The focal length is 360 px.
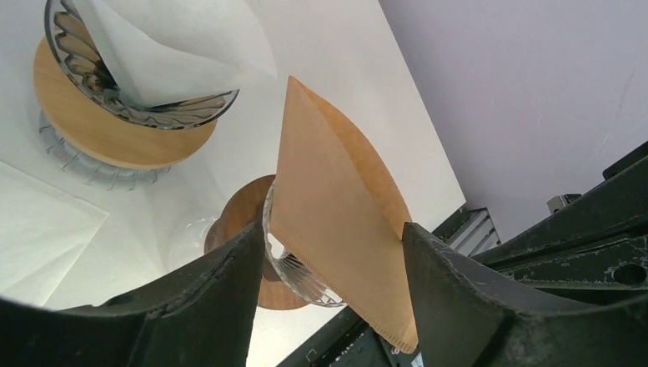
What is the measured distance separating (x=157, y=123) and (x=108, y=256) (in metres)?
0.168

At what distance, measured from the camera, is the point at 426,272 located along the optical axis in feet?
0.352

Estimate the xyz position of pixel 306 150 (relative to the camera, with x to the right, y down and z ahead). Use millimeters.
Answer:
(-8, -14, 158)

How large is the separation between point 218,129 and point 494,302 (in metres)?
0.392

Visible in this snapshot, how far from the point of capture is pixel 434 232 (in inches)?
24.77

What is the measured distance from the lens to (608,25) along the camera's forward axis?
52.0cm

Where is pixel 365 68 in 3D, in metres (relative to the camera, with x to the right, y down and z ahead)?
(0.072, -0.198, 0.617)

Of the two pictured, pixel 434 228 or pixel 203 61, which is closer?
pixel 203 61

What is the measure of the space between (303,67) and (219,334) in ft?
1.584

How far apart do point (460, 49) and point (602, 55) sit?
226 millimetres

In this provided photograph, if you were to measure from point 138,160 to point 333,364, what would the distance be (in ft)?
1.048

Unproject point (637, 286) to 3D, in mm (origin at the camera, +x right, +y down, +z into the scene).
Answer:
(111, 36, 121)

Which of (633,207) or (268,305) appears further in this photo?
(268,305)

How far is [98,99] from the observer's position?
20.0 cm

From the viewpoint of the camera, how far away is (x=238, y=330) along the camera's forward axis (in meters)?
0.108

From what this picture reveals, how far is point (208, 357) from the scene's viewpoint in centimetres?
8.4

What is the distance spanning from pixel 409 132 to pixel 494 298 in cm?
60.1

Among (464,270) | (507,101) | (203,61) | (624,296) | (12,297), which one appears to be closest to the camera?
(464,270)

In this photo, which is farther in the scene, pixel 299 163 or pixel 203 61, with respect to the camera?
pixel 203 61

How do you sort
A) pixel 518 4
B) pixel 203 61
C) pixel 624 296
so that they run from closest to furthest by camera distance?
pixel 624 296 → pixel 203 61 → pixel 518 4

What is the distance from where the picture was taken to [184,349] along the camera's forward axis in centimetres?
7.1

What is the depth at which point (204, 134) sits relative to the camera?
0.290 meters

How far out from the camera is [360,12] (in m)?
0.653
